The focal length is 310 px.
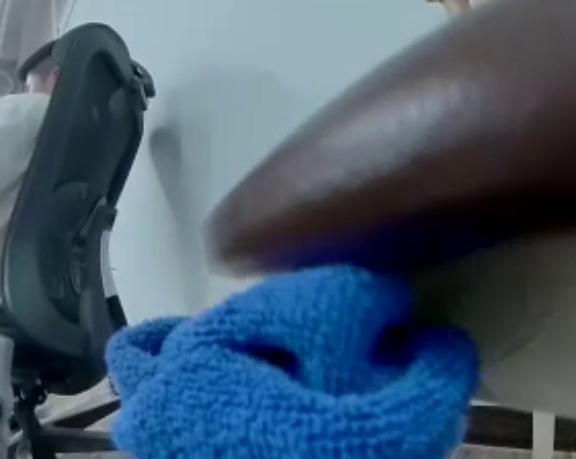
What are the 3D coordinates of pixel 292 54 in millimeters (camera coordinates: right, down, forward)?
(4, -340, 585)

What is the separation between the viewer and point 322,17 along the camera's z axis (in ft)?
1.748

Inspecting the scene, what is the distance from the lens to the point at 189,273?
907mm

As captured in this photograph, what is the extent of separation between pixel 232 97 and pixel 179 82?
0.244 meters

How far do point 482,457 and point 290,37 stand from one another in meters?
0.827

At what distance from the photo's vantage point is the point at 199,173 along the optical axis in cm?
81.3

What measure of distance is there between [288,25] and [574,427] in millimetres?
851

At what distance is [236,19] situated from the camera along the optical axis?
671 millimetres

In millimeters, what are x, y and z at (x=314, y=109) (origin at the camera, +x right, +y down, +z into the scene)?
(46, -220, 566)

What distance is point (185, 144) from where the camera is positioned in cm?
84.2

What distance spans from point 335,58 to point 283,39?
0.441 ft

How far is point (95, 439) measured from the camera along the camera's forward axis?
547mm

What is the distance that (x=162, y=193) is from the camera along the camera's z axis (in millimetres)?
949

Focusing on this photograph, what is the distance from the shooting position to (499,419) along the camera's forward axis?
14.42 inches

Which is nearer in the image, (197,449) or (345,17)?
(197,449)

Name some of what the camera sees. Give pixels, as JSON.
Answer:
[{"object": "cloth", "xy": [292, 396]}]

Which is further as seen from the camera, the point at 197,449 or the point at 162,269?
the point at 162,269
